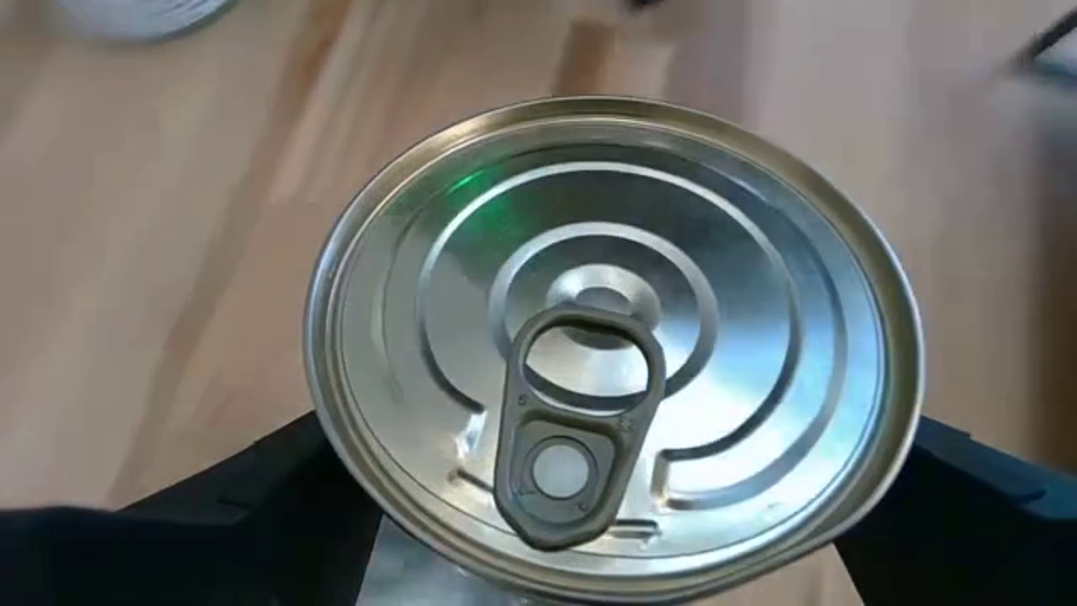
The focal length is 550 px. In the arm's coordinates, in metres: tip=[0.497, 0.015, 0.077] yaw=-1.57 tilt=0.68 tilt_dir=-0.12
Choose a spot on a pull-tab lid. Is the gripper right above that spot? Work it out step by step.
Pull-tab lid: at (616, 342)
Spot straight below the gripper: (599, 396)
Offset right in the image ≈ -0.004 m
Offset up in the image ≈ 0.002 m
Image right, in the arm's axes = (cos(yaw), sin(yaw)) = (cos(-1.57), sin(-1.57)) = (0.001, -1.000)
Image up, in the arm's axes = (-sin(yaw), cos(yaw)) = (1.000, 0.001)
Move = offset right × image right + offset up × image up = -0.004 × (0.001, -1.000) + 0.002 × (1.000, 0.001) = (0.002, 0.004) m
Target = tip + move = (0.497, 0.015) + (0.002, 0.004) = (0.499, 0.019) m
Length of the move = √(0.002² + 0.004²) = 0.004 m
Lined up (within 0.02 m)? 0.004 < 0.02, so yes
